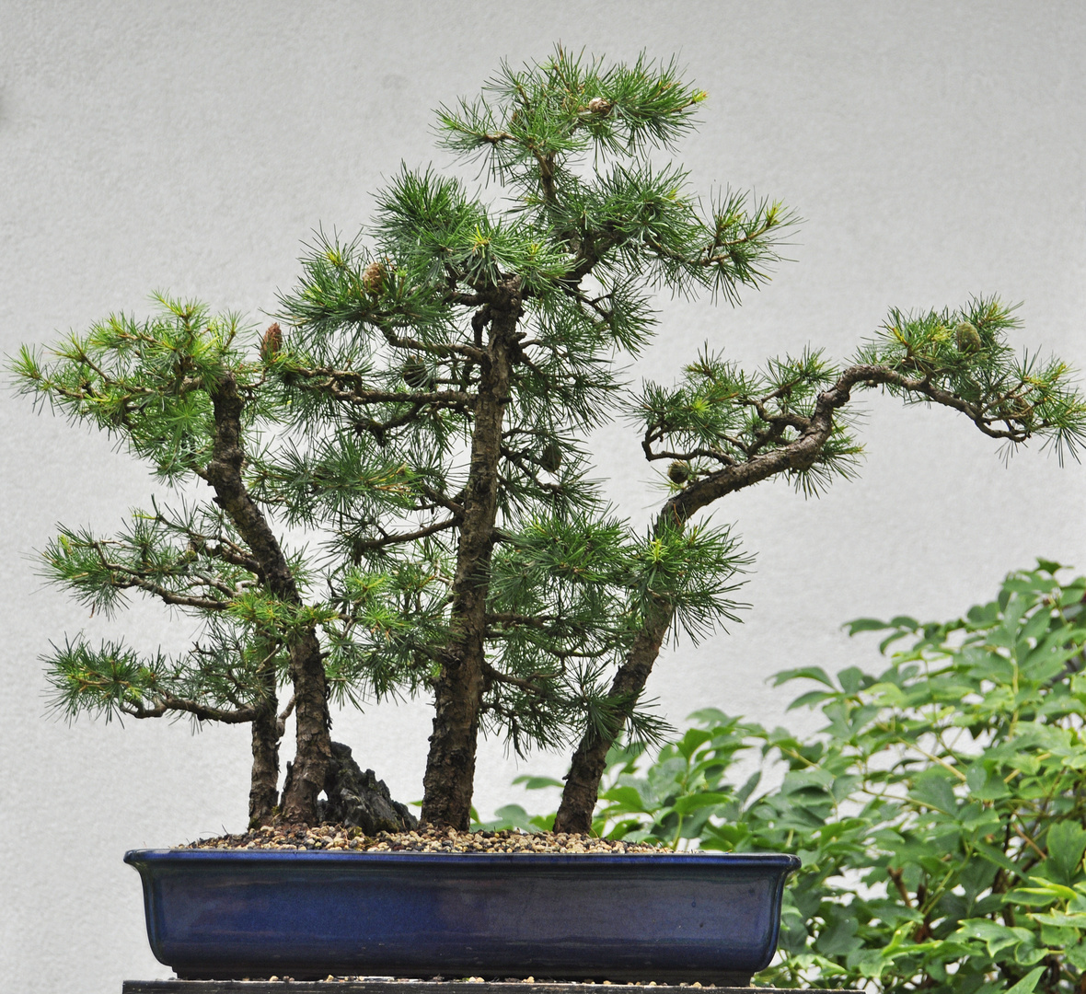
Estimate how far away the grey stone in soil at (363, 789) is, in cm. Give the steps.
Opposite edges: (330, 743), (415, 828)
Real size ≈ 9.1 cm
Size in the image = √((415 - 330)² + (828 - 743)²) = 120 px
Focal length ≈ 4580 px
Depth = focal length · real size / size in the image = 4580 · 9.1 / 120 = 347.3 cm
